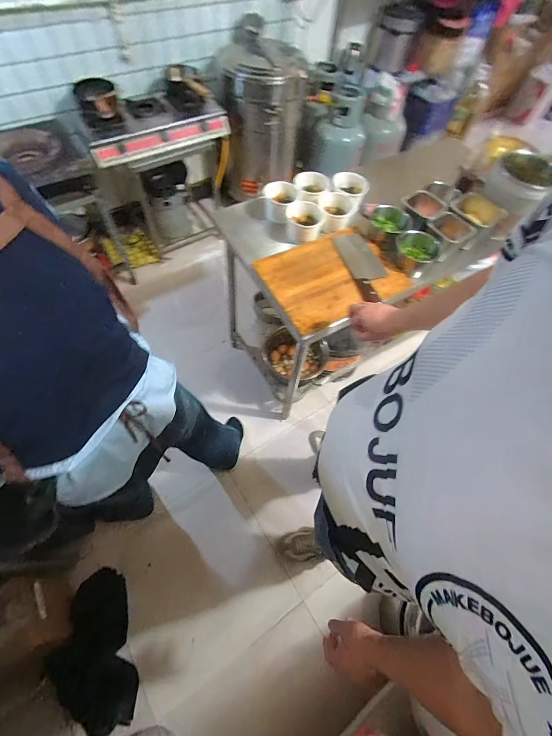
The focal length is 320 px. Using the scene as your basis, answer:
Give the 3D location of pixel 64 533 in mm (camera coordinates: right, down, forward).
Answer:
(-790, 619, 1212)

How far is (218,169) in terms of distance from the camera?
2086mm

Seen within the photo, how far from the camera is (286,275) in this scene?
0.996 metres

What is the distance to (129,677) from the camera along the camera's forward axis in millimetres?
1152

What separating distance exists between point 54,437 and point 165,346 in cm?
140.2

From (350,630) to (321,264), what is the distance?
91.5cm

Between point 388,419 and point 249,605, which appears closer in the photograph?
point 388,419

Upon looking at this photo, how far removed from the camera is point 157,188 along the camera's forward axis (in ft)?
6.385

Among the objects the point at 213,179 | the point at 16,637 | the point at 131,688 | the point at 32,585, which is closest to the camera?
the point at 16,637

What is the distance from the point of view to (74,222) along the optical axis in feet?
6.373

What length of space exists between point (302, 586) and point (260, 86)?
242.0cm

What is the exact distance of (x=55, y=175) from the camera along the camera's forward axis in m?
1.378

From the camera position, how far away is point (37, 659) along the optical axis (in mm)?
1074

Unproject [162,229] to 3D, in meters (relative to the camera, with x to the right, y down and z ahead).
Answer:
(-0.732, -0.897, 2.099)

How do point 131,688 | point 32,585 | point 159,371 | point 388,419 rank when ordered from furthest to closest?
point 131,688 → point 32,585 → point 159,371 → point 388,419

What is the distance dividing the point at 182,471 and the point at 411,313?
1.211 meters

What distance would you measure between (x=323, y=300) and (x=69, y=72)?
177.3 cm

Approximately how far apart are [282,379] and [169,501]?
727 millimetres

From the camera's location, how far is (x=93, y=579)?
4.057ft

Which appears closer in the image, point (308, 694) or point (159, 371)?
point (159, 371)

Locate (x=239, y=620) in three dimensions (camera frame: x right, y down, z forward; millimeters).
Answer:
(-142, 987, 1271)

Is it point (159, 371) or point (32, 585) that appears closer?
point (159, 371)

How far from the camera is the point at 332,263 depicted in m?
1.032
